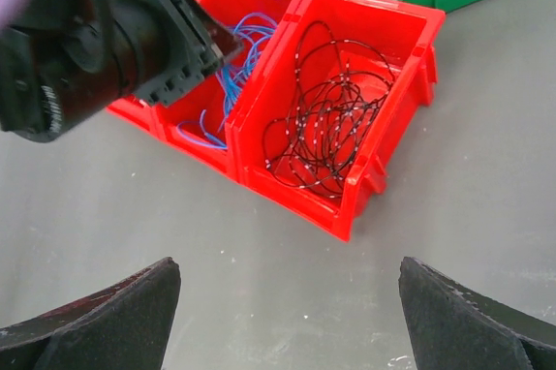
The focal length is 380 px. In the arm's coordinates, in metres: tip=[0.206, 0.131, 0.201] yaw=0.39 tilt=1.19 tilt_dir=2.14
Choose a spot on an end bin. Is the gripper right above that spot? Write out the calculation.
End bin: pixel (406, 75)
Going straight down, the gripper lands at: (384, 295)
Gap right in the image: about 0.042 m
Gap up in the image: about 0.148 m
Image right, in the arm's axes = (cos(yaw), sin(yaw)) = (cos(0.39), sin(0.39)) = (0.925, 0.380)
Image up, in the arm's axes = (-sin(yaw), cos(yaw)) = (-0.380, 0.925)
Move = gap right * image right + gap up * image up = 0.042 * (0.925, 0.380) + 0.148 * (-0.380, 0.925) = (-0.017, 0.153) m
Target = tip + move = (0.206, 0.131) + (-0.017, 0.153) = (0.189, 0.284) m
Length of the move = sqrt((-0.017)^2 + 0.153^2) = 0.154 m
Lined up (within 0.02 m)? 0.154 >= 0.02, so no
